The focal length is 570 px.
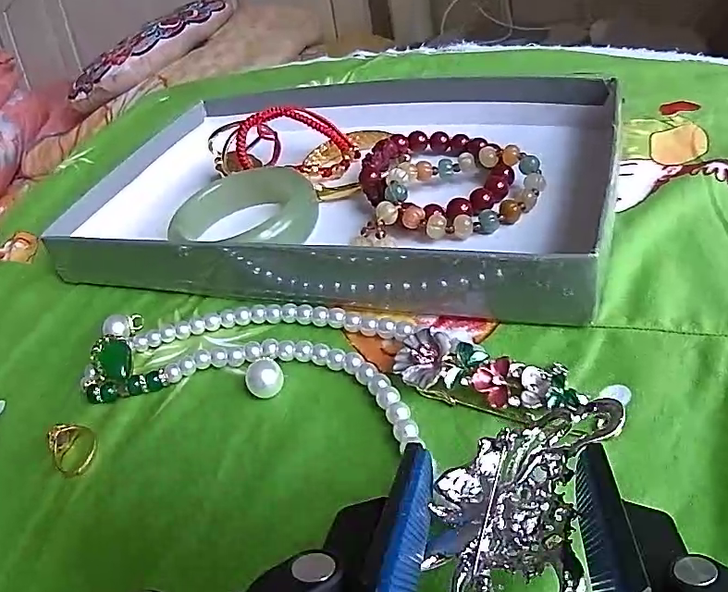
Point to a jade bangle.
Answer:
(246,208)

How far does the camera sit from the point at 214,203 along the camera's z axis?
29.6 cm

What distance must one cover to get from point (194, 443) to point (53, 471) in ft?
0.23

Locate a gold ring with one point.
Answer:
(73, 446)

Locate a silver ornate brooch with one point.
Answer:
[519, 526]

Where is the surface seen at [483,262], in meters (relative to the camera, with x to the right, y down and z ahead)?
(0.038, -0.011, 0.182)

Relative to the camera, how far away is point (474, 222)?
23.7 centimetres

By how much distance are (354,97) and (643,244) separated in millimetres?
213

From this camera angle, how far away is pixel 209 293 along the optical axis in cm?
25.1

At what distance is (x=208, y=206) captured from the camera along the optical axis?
0.29 m

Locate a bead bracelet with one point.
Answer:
(454, 183)

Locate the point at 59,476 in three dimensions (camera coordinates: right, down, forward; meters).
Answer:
(-0.126, 0.068, 0.198)

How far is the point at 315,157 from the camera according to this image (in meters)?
0.32

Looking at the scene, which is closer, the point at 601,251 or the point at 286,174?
the point at 601,251

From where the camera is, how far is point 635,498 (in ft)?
0.44

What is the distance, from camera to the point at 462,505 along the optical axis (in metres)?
0.11

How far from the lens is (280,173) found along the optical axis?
28.9 centimetres

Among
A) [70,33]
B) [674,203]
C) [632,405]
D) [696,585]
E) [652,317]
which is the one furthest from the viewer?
[70,33]

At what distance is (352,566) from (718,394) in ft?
0.43

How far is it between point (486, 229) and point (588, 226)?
44 millimetres

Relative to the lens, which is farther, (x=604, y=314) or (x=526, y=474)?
(x=604, y=314)

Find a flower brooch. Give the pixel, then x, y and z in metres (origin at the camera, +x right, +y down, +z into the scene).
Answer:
[489, 374], at (0.039, 0.024, 0.173)

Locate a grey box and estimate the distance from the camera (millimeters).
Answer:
(334, 281), 214 millimeters
